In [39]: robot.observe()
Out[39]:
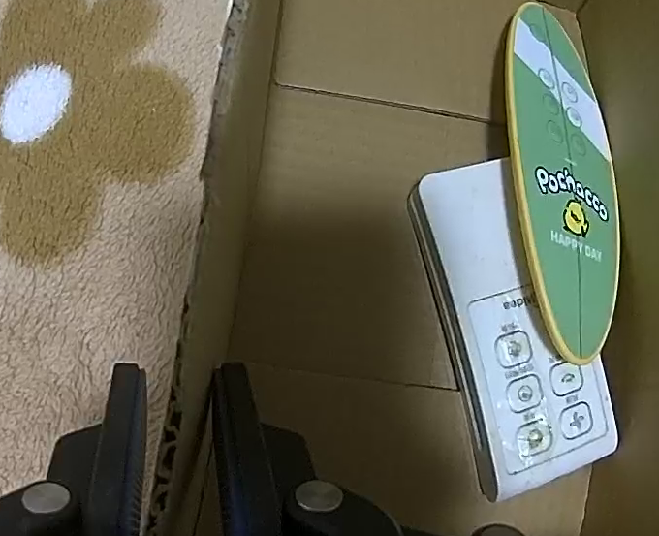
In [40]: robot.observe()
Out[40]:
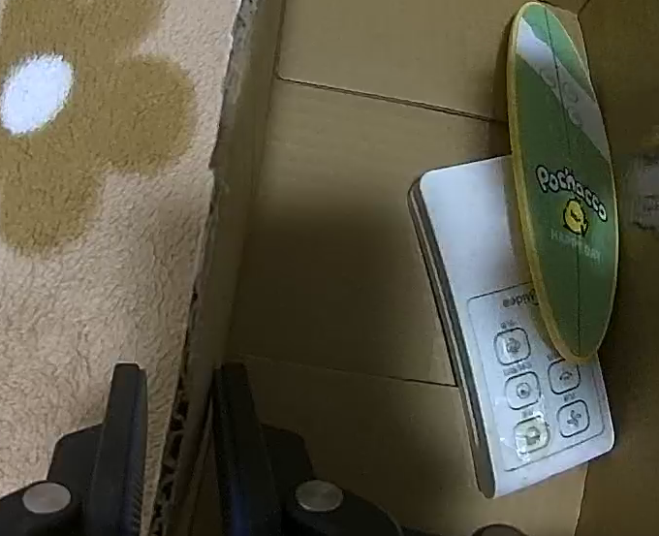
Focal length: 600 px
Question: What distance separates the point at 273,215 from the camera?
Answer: 19.5 centimeters

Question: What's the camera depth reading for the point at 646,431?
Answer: 16.7 centimeters

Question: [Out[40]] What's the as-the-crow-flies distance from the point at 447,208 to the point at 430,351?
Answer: 4.5 centimeters

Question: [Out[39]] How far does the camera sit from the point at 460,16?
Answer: 22.6 centimeters

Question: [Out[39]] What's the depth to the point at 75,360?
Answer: 17.6 centimeters

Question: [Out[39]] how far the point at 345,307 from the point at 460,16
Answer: 12.8 centimeters

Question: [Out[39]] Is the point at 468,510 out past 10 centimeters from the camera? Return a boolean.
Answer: true

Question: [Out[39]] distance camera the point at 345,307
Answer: 19.1 centimeters

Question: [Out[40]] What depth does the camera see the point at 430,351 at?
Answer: 19.1 centimeters

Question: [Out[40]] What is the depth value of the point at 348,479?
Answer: 17.9 centimeters

